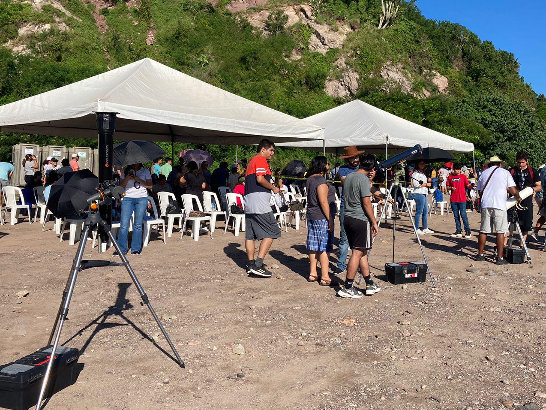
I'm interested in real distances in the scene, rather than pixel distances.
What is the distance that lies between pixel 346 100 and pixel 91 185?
35.9 meters

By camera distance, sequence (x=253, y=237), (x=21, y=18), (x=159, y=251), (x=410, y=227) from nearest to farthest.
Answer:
(x=253, y=237)
(x=159, y=251)
(x=410, y=227)
(x=21, y=18)

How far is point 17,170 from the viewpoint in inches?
792

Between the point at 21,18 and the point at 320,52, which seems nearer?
the point at 21,18

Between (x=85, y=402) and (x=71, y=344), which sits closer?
(x=85, y=402)

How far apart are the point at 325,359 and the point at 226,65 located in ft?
109

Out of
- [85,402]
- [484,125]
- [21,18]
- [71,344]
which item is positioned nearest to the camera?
[85,402]

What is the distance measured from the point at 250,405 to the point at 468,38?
63674 millimetres

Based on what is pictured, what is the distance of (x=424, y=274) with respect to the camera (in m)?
6.57

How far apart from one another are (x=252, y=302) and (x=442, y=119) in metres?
30.3

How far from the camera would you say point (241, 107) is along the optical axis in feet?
33.3

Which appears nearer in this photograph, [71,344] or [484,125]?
[71,344]

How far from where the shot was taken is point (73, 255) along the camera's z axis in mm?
8001

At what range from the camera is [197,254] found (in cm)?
828

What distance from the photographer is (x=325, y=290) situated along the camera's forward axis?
620 centimetres

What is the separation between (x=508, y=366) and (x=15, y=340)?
397 cm

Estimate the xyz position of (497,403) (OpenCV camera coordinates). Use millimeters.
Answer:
(1455, 1281, 3343)

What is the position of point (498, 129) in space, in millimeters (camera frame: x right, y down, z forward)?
(16676, -5554, 37365)

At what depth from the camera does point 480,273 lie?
7210 mm

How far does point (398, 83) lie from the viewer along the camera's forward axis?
41.0m

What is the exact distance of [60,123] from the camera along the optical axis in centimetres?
1090

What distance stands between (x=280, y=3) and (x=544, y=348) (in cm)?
4097

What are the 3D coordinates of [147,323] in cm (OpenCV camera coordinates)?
(-116, 109, 488)
